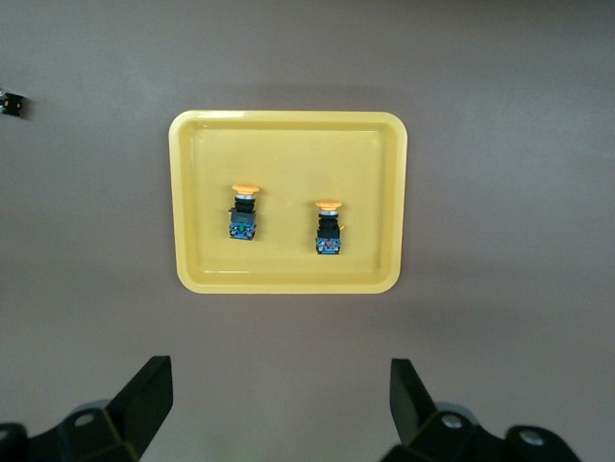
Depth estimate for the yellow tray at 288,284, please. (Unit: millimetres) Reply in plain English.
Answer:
Relative to the camera, the yellow tray at 288,284 sits at a depth of 566 mm.
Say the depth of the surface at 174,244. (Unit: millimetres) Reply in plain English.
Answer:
The scene depth at the surface at 174,244 is 572 mm.
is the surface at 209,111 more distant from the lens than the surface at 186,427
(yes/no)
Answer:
no
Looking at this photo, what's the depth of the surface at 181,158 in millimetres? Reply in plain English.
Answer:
The depth of the surface at 181,158 is 524 mm.
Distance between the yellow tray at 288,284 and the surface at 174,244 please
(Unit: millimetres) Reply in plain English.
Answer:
In the real scene, the yellow tray at 288,284 and the surface at 174,244 are separated by 186 mm, point to point.
